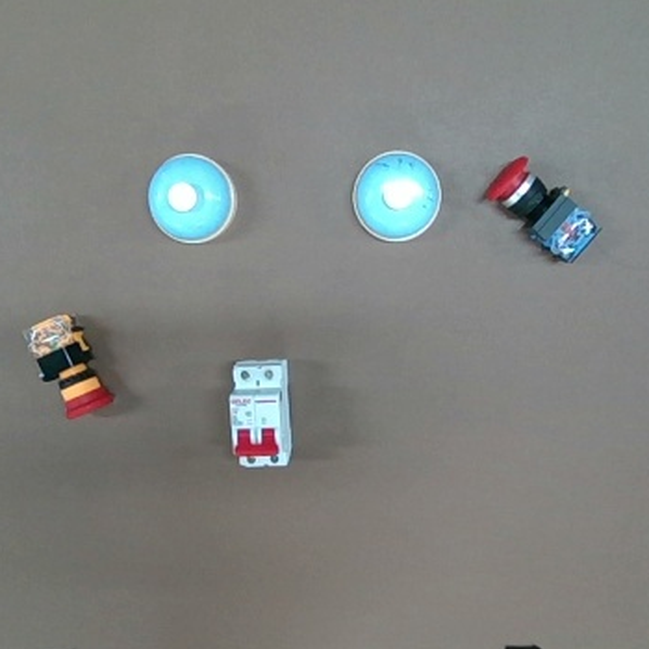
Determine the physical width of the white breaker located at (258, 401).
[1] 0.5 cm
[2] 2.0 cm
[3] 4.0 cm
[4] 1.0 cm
3

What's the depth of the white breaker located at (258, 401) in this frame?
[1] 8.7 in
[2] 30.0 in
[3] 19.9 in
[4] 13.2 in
3

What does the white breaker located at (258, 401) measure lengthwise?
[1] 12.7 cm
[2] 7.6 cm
2

